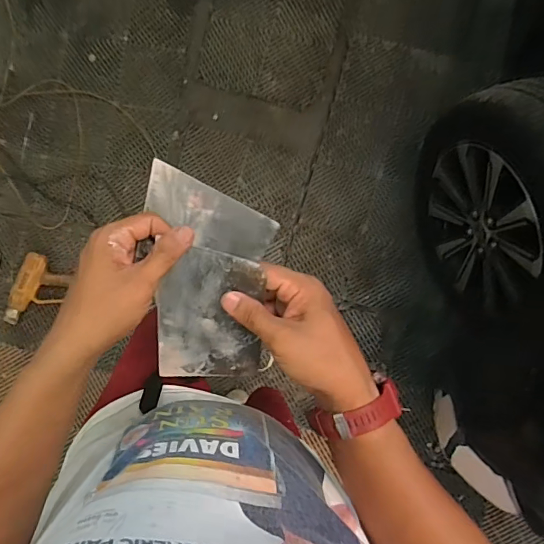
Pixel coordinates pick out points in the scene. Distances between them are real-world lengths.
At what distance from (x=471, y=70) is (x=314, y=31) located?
0.490 m

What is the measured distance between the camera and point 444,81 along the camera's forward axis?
1555mm

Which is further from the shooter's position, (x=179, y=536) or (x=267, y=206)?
(x=267, y=206)

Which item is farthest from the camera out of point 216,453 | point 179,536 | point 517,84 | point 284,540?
point 517,84

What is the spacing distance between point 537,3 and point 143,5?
1.172 meters

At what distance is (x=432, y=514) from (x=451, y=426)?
77.9 centimetres

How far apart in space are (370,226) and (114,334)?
49.21 inches

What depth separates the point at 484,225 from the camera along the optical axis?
1.209 metres

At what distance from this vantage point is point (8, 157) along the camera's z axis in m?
1.427

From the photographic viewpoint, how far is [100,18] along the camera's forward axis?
1.539 meters

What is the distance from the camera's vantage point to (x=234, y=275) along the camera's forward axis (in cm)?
40.4

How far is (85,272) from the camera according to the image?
1.175ft

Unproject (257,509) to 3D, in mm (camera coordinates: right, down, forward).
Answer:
(-11, 173, 322)

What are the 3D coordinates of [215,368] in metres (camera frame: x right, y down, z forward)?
(-0.056, 0.096, 0.440)

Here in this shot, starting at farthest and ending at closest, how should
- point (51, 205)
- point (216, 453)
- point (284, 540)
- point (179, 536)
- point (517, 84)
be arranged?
point (51, 205) → point (517, 84) → point (216, 453) → point (284, 540) → point (179, 536)

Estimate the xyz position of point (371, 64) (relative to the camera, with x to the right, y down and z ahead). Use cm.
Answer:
(29.7, -63.6, 154.5)

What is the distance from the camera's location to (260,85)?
1538 mm

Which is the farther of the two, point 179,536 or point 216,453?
point 216,453

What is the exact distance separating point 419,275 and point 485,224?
32.6 centimetres

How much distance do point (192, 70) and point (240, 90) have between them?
17.5 cm

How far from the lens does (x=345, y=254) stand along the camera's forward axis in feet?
4.970

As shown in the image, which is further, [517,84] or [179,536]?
[517,84]

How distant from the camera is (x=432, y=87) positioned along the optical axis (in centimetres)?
155.7
